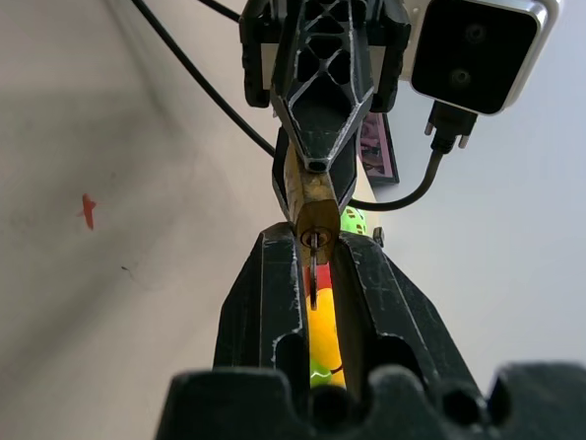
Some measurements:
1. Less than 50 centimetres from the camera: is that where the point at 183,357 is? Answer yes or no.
yes
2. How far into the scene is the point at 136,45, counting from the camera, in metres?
approx. 0.218 metres
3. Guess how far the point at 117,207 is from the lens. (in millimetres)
approx. 190 millimetres
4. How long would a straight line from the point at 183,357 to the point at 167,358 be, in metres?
approx. 0.012 metres
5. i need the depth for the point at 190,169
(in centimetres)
approx. 25.1 centimetres
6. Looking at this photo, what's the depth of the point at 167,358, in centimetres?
approx. 20.5 centimetres
